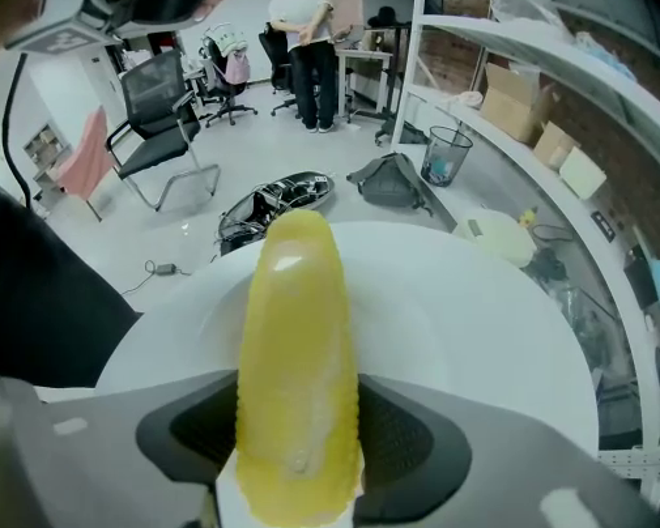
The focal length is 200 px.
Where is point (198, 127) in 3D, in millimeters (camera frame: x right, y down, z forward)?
(-822, -916, 972)

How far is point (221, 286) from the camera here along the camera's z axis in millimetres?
124

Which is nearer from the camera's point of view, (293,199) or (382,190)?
(293,199)

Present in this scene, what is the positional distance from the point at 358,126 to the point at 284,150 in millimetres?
851

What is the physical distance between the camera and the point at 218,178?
128.6cm

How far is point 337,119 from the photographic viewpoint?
6.177 ft

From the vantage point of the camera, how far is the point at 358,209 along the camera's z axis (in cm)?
112.9

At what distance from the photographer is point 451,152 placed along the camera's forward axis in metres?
0.835

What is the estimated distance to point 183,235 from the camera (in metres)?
0.967

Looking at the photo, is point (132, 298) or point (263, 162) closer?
point (132, 298)

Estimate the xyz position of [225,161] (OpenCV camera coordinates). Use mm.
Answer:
(-855, -888, 1424)

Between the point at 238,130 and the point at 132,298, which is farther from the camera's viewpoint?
the point at 238,130

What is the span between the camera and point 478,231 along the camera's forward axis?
0.548 metres

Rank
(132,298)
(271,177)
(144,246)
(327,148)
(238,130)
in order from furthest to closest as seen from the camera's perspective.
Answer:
(238,130) → (327,148) → (271,177) → (144,246) → (132,298)

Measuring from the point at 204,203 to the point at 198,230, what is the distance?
0.254 metres

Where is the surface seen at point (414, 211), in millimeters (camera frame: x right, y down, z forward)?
(513, -319, 1147)

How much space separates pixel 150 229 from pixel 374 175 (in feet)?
4.884

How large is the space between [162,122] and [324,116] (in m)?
1.342

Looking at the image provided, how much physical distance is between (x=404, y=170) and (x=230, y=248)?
1.075 meters

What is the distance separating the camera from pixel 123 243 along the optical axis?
2.989 ft

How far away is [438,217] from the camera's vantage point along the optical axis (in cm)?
112.7

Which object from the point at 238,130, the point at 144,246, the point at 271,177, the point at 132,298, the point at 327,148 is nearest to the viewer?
the point at 132,298

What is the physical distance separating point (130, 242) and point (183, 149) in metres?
0.743
